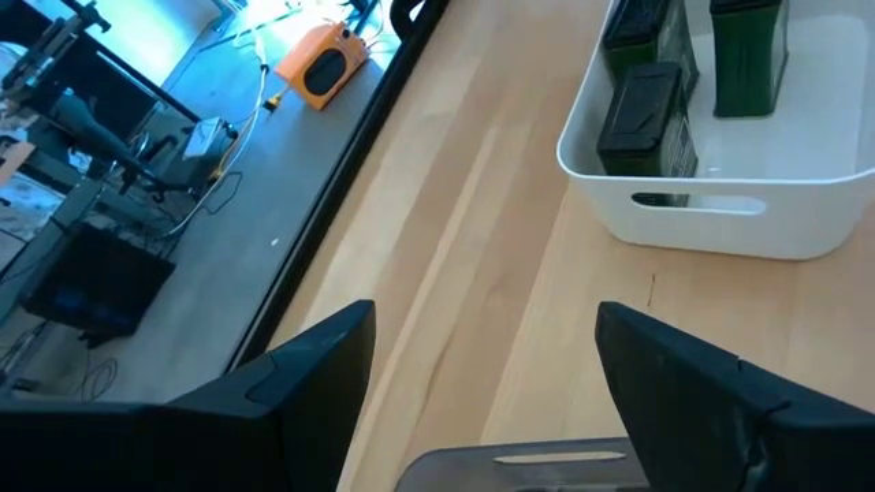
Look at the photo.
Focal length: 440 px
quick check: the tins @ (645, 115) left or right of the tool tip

Right

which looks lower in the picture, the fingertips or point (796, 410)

Point (796, 410)

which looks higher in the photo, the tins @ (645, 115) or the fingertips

The tins @ (645, 115)

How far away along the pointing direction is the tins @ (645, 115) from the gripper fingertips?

~5.2 in

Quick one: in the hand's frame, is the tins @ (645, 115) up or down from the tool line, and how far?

Up 1.7 in

